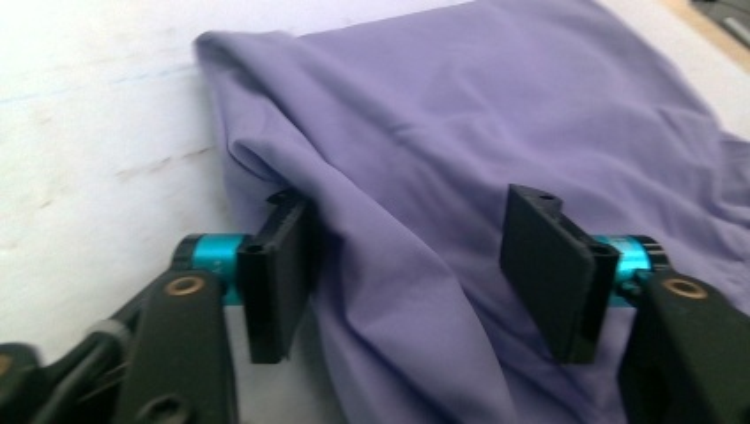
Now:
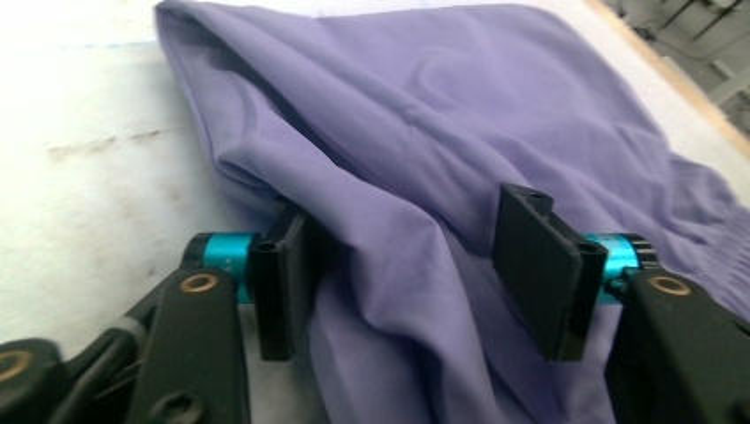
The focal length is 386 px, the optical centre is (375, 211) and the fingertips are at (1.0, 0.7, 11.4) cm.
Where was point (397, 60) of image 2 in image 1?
[417, 64]
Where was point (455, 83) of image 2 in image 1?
[480, 80]
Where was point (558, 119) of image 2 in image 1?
[592, 107]
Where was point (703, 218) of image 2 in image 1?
out of view
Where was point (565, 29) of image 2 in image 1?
[600, 9]
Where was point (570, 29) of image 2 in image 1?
[605, 9]
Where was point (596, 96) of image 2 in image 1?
[636, 78]
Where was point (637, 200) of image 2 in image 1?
[682, 186]
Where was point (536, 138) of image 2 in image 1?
[569, 128]
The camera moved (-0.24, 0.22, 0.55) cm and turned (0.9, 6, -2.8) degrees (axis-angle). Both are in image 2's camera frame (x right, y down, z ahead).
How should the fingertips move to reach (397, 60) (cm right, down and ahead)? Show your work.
In image 1: (417, 64)
Lens distortion: small, but the parallax is too slight for a reliable depth
Depth by eye ≈ 15.2 cm
Right of the camera = (x - centre x) * depth / focal length = (397 - 375) * 15.2 / 386 = 0.9 cm
Down from the camera = (y - centre y) * depth / focal length = (60 - 211) * 15.2 / 386 = -5.9 cm
From the fingertips = (right, down, depth) - fingertips = (0.9, -5.9, 15.2) - (1.0, 0.7, 11.4) = (-0.1, -6.6, 3.8) cm
Between the fingers? no
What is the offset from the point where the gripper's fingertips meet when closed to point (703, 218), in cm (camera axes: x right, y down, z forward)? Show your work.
In image 1: out of view, so can't triangulate
Depth by eye ≈ 14.9 cm
Right of the camera ≈ 12.8 cm
Down from the camera ≈ 0.2 cm
From the fingertips = (right, down, depth) - fingertips = (12.8, 0.2, 14.9) - (1.0, 0.7, 11.4) = (11.8, -0.5, 3.5) cm
Between the fingers? no
